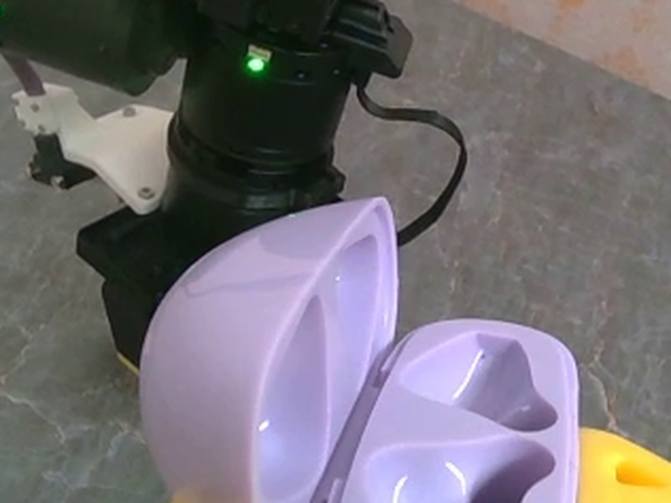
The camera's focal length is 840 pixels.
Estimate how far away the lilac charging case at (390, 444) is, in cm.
7.3
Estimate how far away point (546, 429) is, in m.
0.079
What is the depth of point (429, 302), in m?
0.459
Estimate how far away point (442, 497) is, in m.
0.072
